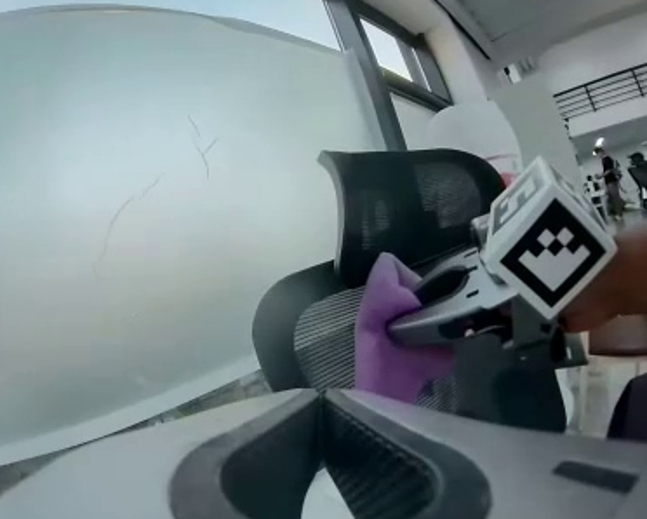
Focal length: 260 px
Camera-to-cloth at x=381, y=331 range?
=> It's roughly 9.9 inches from the lens.
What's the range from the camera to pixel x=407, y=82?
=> Roughly 53.9 inches.
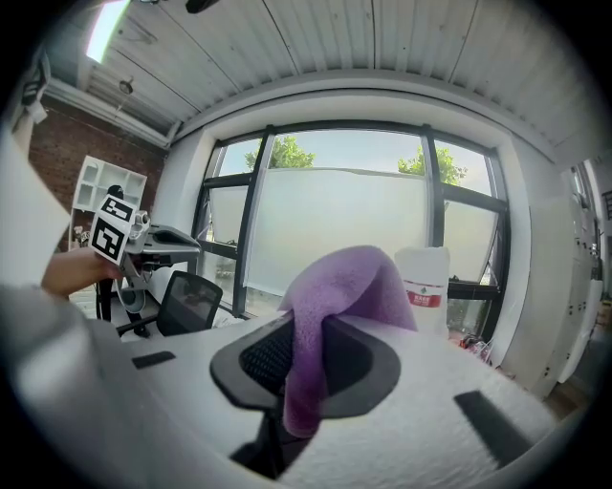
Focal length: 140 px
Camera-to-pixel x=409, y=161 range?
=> It's roughly 43.6 inches from the lens.
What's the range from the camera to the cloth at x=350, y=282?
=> Roughly 3.7 inches.
